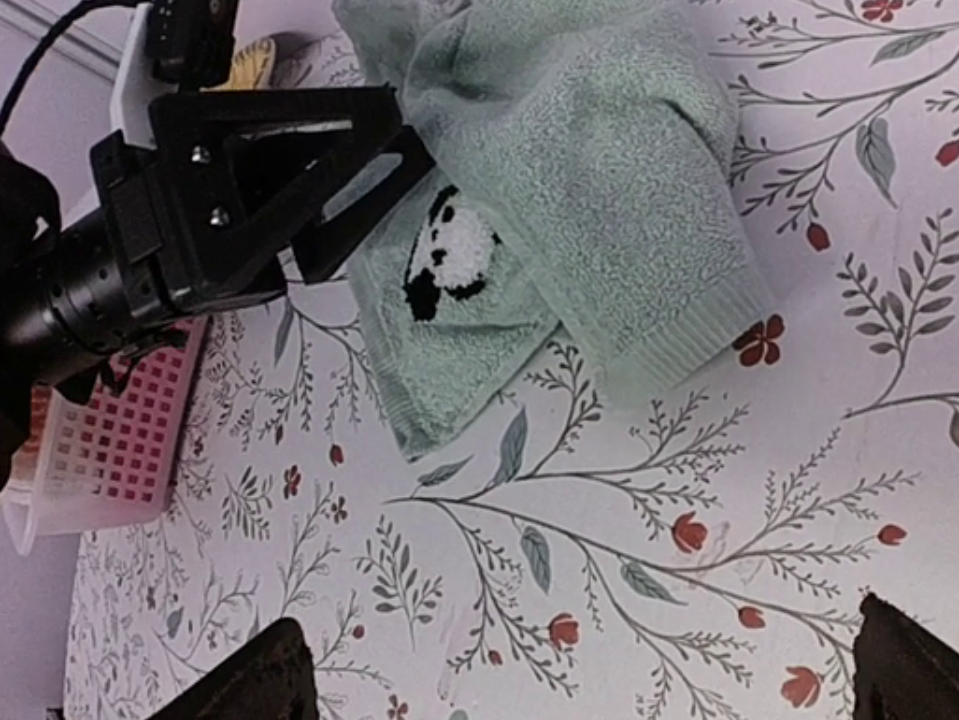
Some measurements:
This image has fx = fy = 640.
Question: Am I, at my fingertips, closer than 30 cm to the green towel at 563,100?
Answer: Yes.

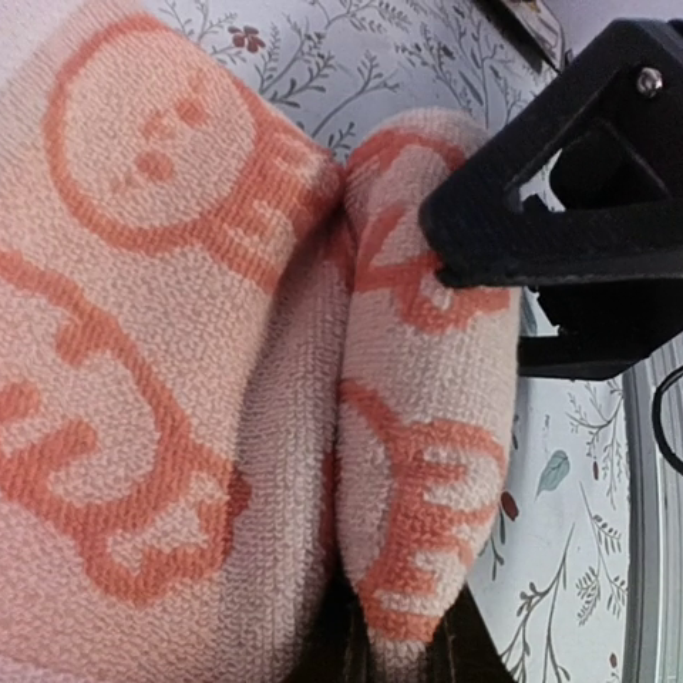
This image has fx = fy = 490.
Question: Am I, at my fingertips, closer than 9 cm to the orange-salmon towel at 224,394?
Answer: Yes.

